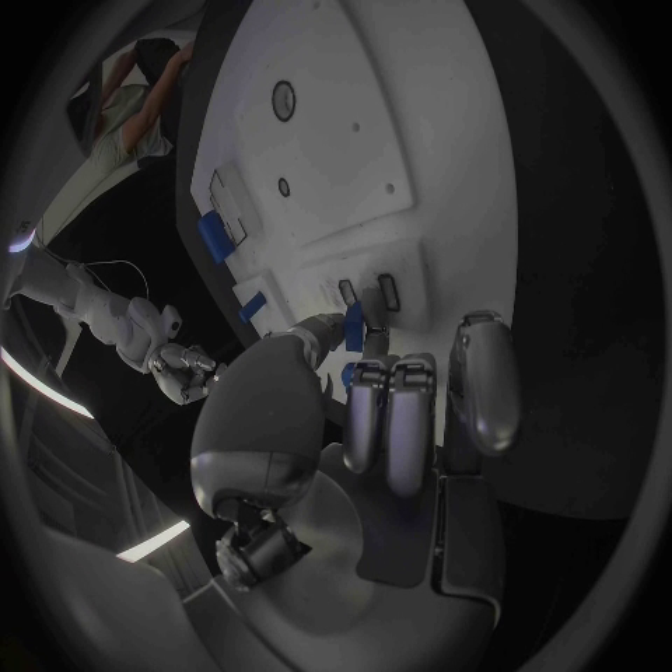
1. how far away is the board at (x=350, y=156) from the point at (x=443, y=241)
About 6.3 centimetres.
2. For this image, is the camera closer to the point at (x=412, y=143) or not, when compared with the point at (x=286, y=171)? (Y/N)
Y.
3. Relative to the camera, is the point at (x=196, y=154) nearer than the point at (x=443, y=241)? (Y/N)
N.
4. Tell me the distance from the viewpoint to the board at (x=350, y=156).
I'd estimate 8.6 centimetres.
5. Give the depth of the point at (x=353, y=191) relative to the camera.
Depth: 9.8 centimetres.
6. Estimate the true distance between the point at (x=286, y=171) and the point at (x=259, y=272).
Roughly 14.6 centimetres in a straight line.
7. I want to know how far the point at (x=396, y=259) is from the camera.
Estimated at 10.8 centimetres.
